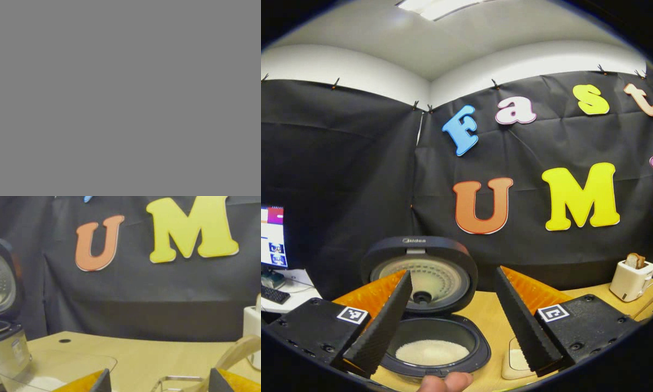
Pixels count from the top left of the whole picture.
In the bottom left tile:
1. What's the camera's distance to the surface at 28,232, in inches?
45.6
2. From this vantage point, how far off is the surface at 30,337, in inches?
46.7
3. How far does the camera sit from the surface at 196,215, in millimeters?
672
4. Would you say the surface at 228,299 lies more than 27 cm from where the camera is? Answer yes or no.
yes
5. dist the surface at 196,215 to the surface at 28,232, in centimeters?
105.7
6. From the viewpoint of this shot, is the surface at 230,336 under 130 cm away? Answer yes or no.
yes
